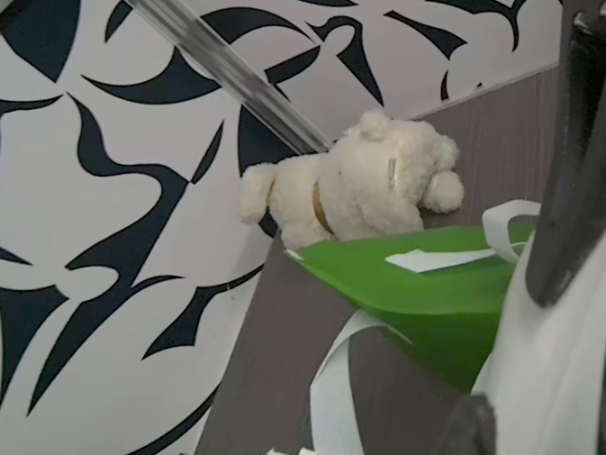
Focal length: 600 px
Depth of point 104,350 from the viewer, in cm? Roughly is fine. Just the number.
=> 80
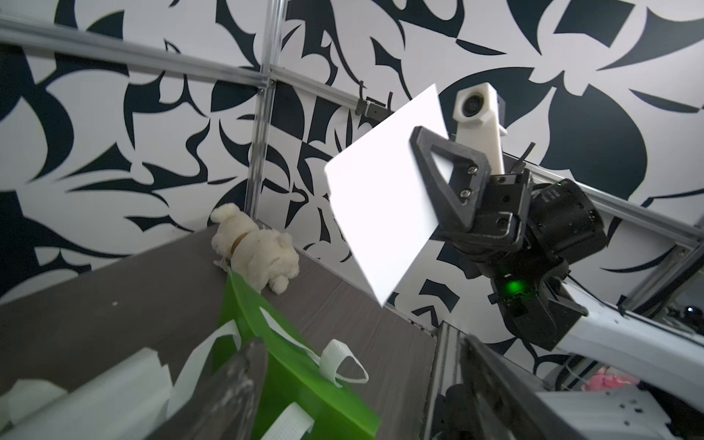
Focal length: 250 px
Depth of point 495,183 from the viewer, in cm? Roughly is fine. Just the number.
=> 21
